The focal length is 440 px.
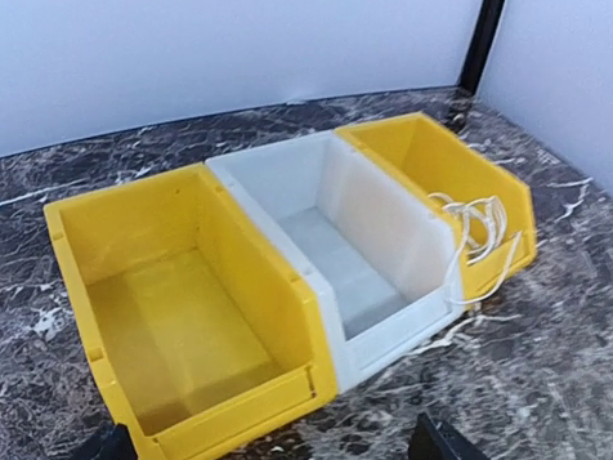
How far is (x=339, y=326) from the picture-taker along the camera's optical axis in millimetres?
245

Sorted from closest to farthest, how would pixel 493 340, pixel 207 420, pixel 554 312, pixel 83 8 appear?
pixel 207 420, pixel 493 340, pixel 554 312, pixel 83 8

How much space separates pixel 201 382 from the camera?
0.872 feet

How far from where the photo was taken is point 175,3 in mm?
439

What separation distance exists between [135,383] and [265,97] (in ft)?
1.468

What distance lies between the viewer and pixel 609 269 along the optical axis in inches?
16.63

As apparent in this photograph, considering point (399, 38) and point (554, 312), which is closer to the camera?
point (554, 312)

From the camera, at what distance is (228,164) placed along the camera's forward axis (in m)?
0.317

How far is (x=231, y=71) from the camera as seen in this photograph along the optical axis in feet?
1.774

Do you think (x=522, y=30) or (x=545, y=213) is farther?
(x=522, y=30)

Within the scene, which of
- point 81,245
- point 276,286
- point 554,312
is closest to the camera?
point 276,286

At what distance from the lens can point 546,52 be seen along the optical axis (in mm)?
652

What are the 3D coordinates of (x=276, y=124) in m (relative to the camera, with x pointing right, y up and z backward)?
(-0.036, 0.129, -0.529)

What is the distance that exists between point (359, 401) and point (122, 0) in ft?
1.468

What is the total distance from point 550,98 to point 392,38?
12.01 inches

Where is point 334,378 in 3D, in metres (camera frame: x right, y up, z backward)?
(0.017, -0.084, -0.244)

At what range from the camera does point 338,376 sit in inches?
9.67

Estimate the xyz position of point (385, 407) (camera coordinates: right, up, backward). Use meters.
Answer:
(0.054, -0.117, -0.275)

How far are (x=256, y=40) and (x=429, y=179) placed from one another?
0.926 ft

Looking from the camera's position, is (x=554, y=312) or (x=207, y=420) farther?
(x=554, y=312)

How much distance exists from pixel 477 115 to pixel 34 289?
2.139ft

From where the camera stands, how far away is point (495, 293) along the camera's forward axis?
371 millimetres

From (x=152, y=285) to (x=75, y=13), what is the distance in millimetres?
308
